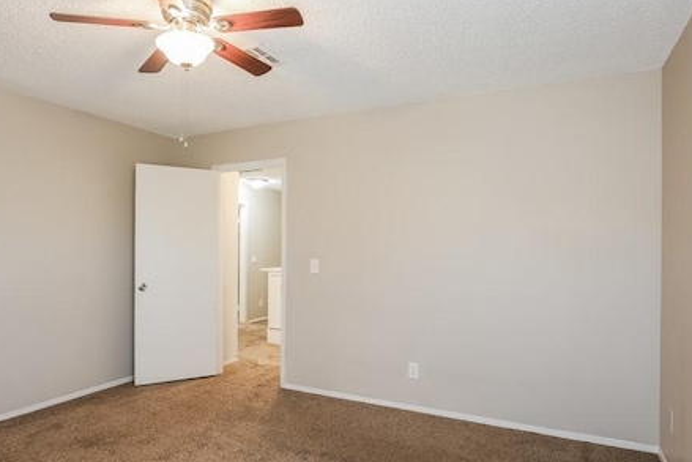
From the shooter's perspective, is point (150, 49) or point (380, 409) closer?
point (150, 49)

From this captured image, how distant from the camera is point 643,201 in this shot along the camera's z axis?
295 cm

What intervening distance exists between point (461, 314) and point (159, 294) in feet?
8.73

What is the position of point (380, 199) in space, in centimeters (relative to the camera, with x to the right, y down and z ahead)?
(27, -25, 367)

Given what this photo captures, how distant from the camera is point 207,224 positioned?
167 inches

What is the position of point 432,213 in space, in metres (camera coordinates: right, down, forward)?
(0.65, -0.12, 3.50)

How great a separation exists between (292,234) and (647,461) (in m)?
2.93

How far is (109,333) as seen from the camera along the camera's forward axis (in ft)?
12.6

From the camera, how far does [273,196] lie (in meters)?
7.94

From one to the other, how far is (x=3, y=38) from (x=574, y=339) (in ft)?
12.9

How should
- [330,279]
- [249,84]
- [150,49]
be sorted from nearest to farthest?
[150,49]
[249,84]
[330,279]

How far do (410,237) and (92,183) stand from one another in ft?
9.09

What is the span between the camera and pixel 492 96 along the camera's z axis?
133 inches

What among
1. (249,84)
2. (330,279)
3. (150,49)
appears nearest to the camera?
(150,49)

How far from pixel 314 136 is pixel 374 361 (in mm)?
1996

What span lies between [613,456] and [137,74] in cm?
386

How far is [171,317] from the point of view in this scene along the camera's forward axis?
13.1 ft

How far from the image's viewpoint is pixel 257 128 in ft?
13.7

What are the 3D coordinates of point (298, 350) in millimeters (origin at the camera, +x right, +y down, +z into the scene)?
(-433, 1082, 3899)

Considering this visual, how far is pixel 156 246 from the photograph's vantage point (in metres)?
4.00

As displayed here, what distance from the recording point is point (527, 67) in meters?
2.95

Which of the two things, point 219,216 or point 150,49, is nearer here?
point 150,49
